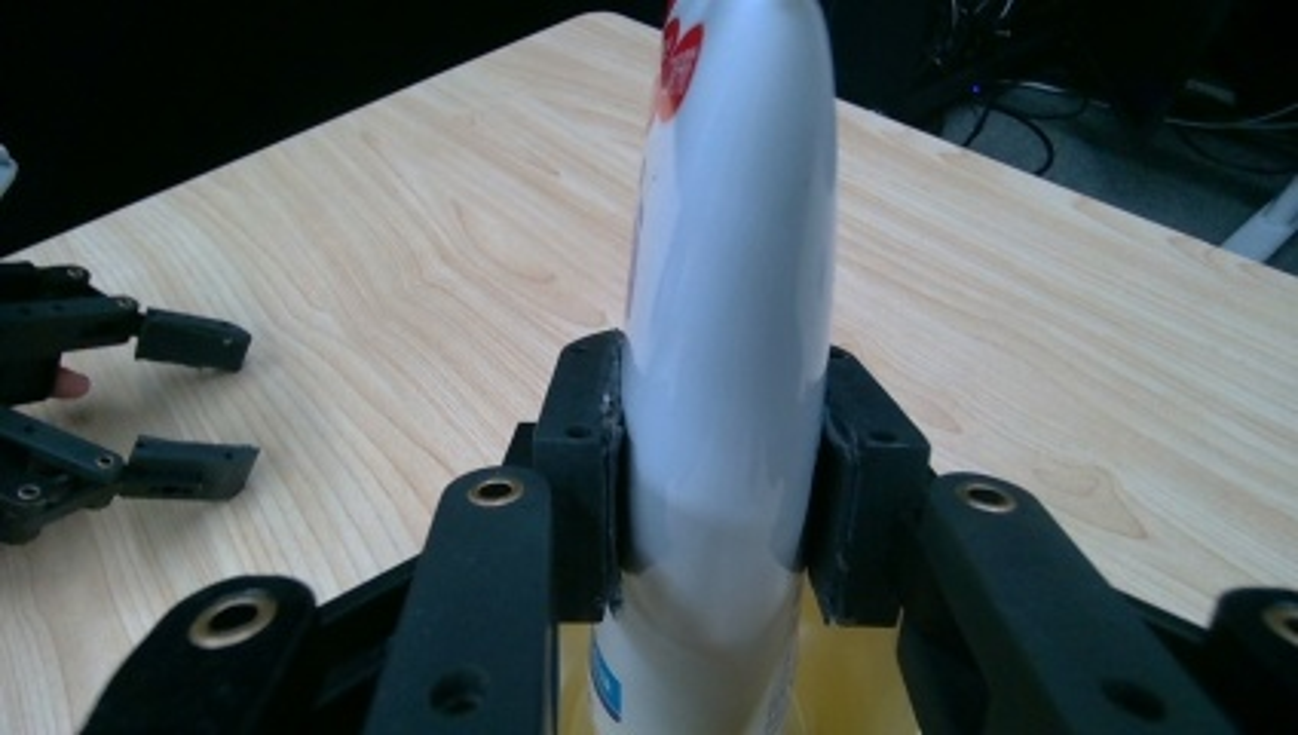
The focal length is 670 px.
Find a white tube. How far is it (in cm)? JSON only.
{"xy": [733, 277], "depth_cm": 6.5}
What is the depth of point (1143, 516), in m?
0.228
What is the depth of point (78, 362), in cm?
31.3
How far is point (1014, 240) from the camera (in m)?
0.326
